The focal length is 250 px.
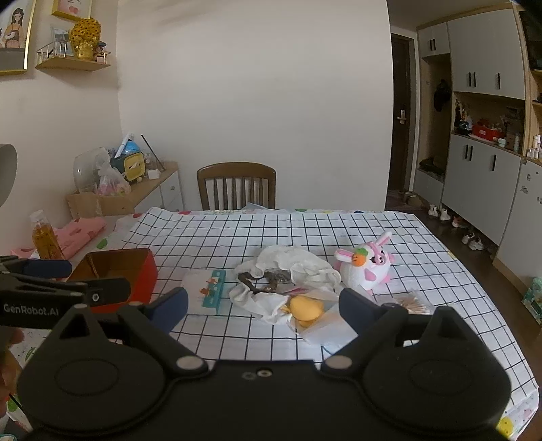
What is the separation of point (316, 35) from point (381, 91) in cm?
48.6

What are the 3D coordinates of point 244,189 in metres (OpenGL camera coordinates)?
(-0.121, 0.234, -1.384)

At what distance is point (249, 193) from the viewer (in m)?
1.39

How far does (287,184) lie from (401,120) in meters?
2.28

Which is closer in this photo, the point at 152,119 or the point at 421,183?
the point at 152,119

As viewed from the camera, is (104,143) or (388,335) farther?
(104,143)

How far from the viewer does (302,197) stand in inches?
58.79

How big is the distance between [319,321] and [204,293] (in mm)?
211

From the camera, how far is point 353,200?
4.935ft

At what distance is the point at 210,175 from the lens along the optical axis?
1.34m

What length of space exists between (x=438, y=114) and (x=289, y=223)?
296.3cm

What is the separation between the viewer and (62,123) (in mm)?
742

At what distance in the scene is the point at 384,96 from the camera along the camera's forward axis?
120.1cm

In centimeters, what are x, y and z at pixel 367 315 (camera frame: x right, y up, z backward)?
(4.4, -3.6, -9.8)

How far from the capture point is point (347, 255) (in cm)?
42.8

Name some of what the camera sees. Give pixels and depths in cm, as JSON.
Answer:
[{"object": "yellow toy", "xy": [304, 309], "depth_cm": 38.8}, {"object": "bunny", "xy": [367, 268], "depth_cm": 41.3}, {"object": "white cloth", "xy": [294, 268], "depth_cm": 46.8}]

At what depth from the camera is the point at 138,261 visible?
52.5cm

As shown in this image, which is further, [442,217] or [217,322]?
[442,217]
